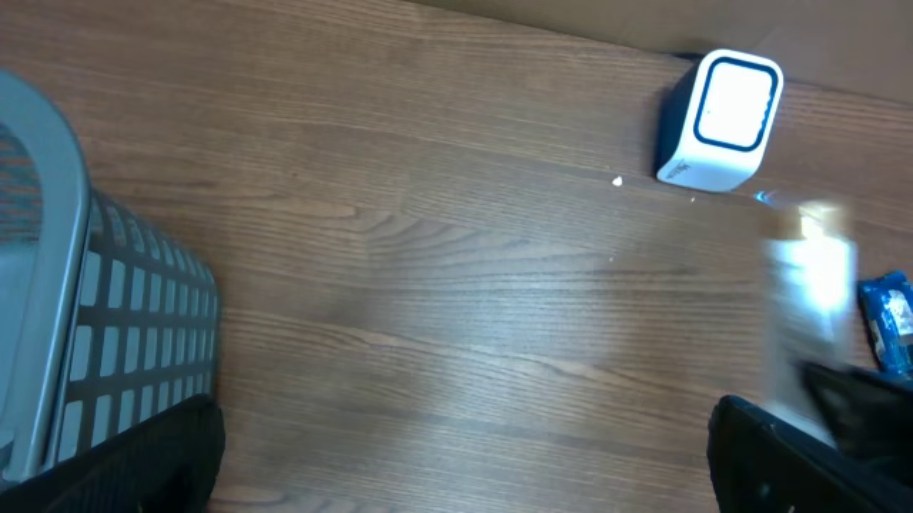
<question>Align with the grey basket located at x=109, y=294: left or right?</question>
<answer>left</answer>
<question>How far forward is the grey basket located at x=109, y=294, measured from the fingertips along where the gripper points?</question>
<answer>13.7 cm</answer>
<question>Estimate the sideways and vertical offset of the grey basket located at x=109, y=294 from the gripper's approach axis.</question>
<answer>18.3 cm left; 5.1 cm down</answer>
